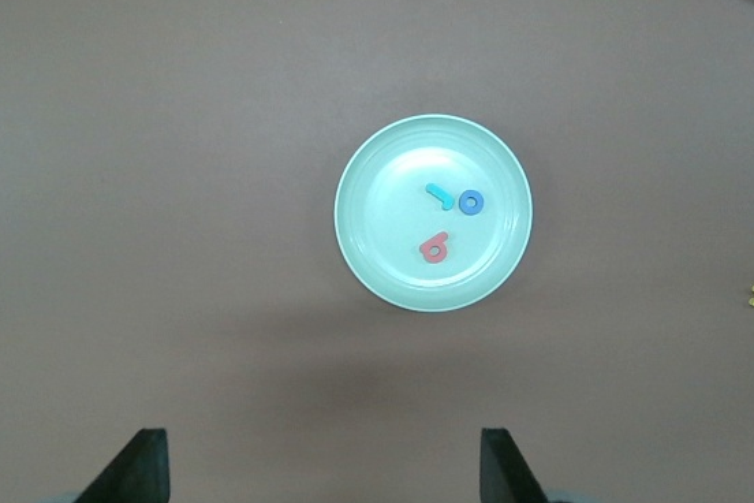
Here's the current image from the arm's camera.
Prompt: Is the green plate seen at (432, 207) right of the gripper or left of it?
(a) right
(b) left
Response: (a)

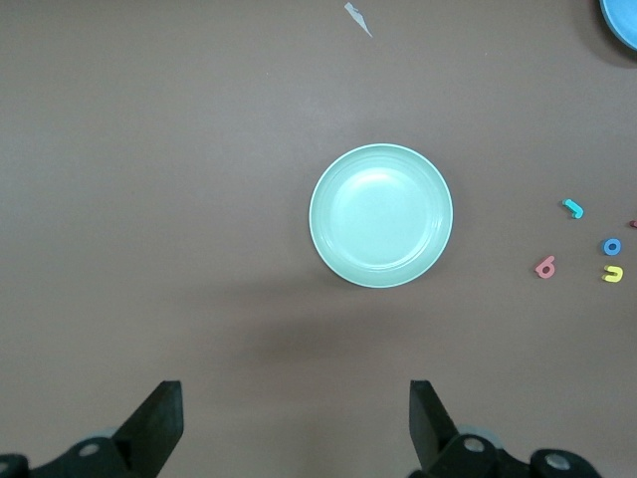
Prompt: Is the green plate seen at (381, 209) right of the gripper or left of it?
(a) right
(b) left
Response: (a)

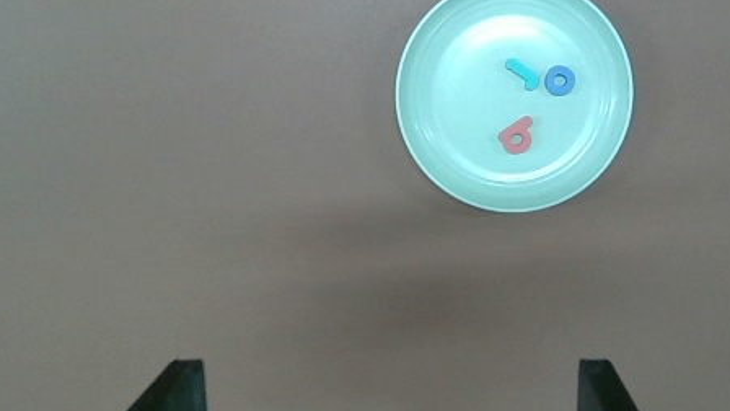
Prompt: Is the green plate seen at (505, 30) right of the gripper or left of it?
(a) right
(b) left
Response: (a)

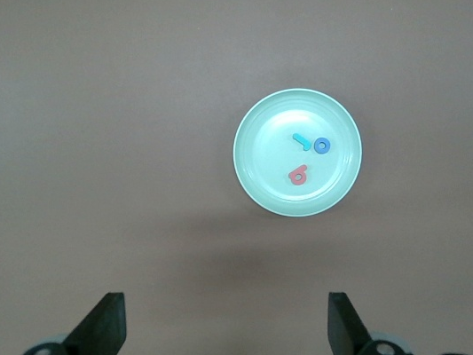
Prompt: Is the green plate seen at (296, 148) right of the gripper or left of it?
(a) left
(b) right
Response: (b)

